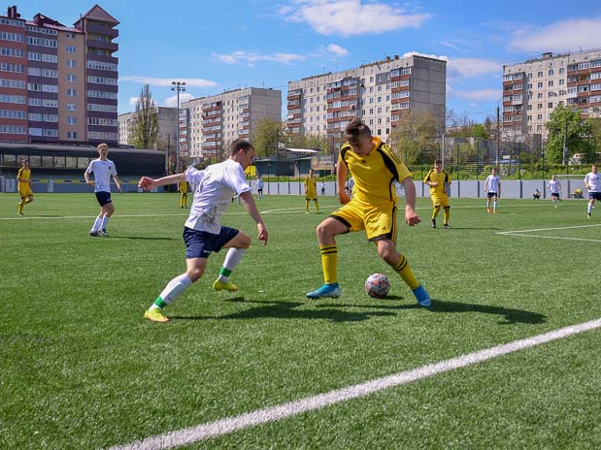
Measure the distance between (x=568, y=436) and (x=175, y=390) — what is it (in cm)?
224

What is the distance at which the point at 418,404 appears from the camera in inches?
129

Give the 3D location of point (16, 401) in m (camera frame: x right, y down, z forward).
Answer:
(-1.65, 1.03, 3.30)

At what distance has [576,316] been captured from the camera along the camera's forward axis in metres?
5.33

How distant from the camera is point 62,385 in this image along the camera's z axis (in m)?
3.57

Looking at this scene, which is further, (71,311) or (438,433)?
(71,311)

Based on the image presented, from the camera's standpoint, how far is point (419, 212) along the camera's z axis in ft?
81.6

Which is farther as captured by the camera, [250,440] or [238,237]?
[238,237]

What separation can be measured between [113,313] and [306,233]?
30.4ft

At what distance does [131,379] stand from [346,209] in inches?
128

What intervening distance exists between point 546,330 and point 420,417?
2294 mm

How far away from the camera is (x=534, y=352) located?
424cm

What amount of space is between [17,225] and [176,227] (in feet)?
14.5

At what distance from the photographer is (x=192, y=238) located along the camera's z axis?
5.63m

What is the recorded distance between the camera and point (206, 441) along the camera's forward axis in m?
2.82

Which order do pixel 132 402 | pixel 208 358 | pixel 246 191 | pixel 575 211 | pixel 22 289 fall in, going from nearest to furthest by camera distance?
pixel 132 402, pixel 208 358, pixel 246 191, pixel 22 289, pixel 575 211

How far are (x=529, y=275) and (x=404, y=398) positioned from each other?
503cm

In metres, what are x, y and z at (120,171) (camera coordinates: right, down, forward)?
(-24.29, -7.29, 76.52)

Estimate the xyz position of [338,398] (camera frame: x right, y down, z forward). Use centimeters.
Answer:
(23, 103, 337)

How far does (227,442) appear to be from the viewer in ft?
9.23

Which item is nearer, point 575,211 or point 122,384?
point 122,384

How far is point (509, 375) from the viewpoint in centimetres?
374

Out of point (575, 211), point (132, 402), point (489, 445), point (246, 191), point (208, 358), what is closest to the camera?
point (489, 445)
